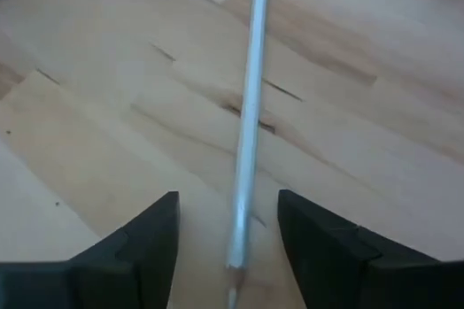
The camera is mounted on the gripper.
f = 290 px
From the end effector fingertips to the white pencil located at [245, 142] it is 0.027 metres.
